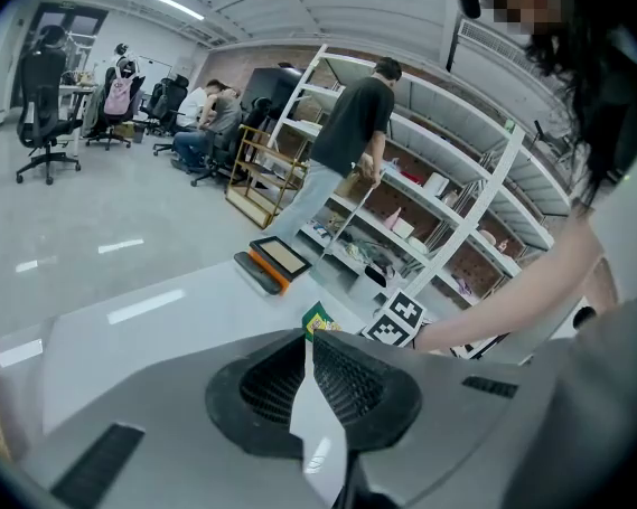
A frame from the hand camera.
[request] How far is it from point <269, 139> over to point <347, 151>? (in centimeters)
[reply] About 121.8 centimeters
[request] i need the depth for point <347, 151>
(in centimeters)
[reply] About 84.3 centimeters
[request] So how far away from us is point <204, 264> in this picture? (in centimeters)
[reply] About 88.7 centimeters
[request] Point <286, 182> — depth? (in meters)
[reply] About 1.254 meters
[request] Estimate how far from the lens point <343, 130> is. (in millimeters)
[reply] About 791 millimeters
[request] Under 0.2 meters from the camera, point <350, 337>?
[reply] Yes
